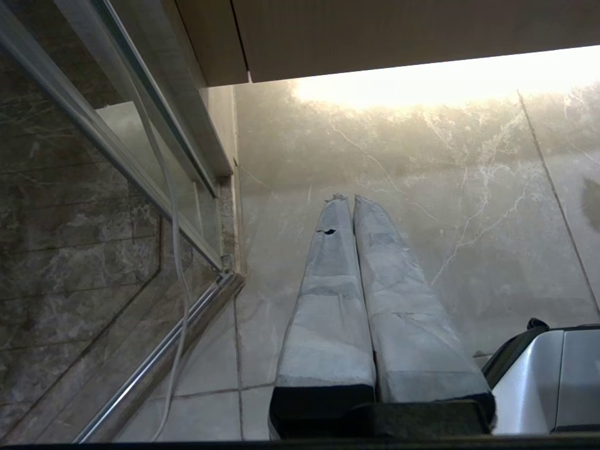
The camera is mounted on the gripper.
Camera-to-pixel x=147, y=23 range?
approx. 40.1 centimeters
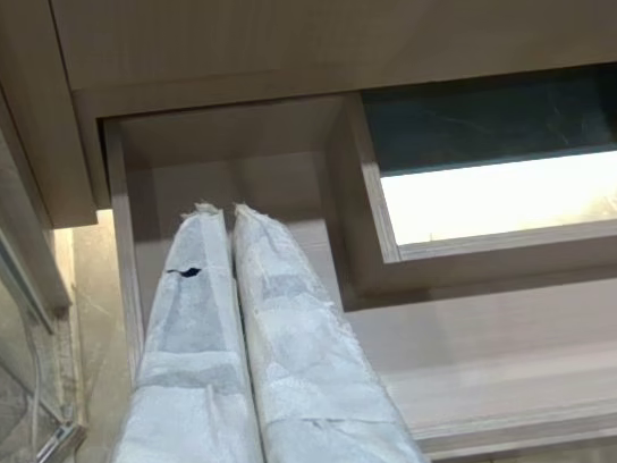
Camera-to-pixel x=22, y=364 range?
approx. 69.5 centimeters
